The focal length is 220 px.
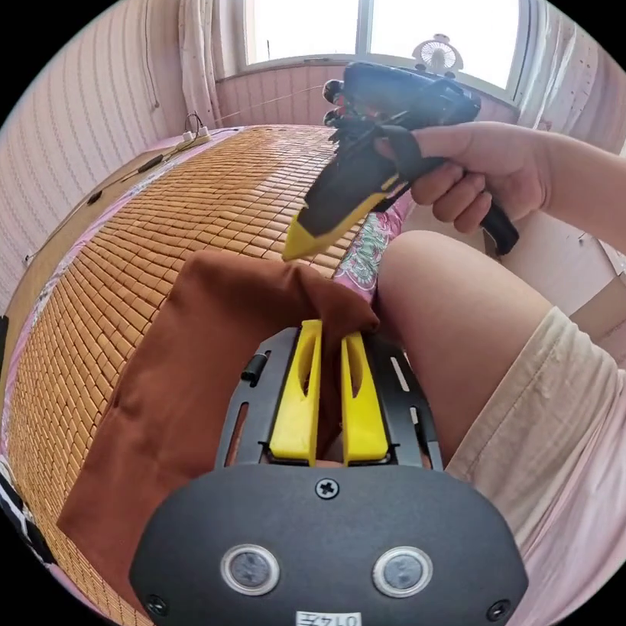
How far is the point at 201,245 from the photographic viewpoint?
0.427 m

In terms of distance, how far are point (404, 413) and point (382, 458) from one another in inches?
0.74

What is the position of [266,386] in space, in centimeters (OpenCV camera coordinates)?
(-1.9, 2.8, 8.1)

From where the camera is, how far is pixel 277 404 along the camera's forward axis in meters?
0.074

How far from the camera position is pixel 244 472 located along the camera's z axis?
0.048 meters

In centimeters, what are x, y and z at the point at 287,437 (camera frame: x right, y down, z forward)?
(-0.9, 4.0, 6.3)

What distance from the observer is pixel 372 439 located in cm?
6.1

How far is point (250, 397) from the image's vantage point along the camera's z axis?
7.6cm

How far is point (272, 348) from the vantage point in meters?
0.100

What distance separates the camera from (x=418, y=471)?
0.145 ft

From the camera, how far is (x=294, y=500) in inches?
1.63

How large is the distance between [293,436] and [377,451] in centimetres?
2.8

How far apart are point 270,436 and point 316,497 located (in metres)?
0.027

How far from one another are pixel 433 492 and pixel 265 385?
68 millimetres

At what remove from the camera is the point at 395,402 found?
0.072 meters

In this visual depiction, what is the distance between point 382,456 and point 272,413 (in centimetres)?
4.0

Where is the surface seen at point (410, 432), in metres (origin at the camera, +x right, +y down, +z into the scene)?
(0.032, 0.040, 0.061)
